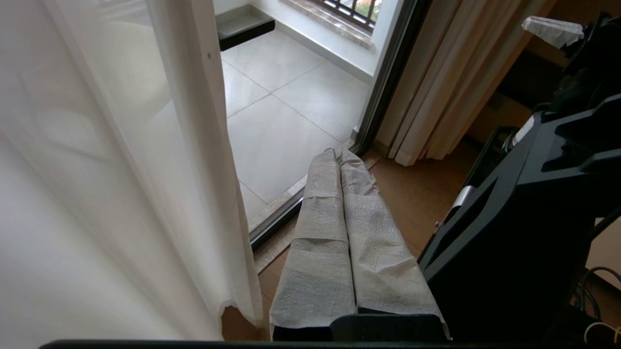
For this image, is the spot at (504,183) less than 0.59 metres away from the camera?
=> yes
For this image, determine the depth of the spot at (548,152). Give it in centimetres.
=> roughly 22.8 centimetres
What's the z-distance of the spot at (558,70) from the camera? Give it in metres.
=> roughly 1.312 metres
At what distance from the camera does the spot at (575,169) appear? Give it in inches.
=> roughly 7.7 inches
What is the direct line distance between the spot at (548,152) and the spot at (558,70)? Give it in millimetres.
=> roughly 1473 millimetres
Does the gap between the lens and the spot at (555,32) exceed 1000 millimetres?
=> no
